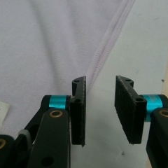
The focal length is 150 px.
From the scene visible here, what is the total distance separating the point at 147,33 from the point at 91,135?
137 mm

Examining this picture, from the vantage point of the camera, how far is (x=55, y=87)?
0.150m

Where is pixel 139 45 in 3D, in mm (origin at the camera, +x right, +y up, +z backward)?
(63, 44, -172)

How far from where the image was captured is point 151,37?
178mm

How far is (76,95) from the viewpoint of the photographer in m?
0.079

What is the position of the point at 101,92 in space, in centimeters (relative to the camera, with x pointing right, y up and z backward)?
(1.7, -0.8, -14.2)

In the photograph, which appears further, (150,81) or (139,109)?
(150,81)

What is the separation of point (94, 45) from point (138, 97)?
0.390 ft

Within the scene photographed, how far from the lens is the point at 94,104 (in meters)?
0.136

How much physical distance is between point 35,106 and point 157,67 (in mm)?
125

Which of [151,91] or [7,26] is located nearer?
[151,91]

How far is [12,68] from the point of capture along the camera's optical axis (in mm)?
168

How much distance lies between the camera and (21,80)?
0.157 m

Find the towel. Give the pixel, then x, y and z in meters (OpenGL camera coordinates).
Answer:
(24, 52), at (-0.071, 0.037, -0.181)

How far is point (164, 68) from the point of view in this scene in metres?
0.152

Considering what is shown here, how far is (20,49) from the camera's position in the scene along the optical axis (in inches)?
7.27

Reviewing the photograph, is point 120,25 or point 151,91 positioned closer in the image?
point 151,91

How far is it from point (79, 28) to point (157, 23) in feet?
0.325
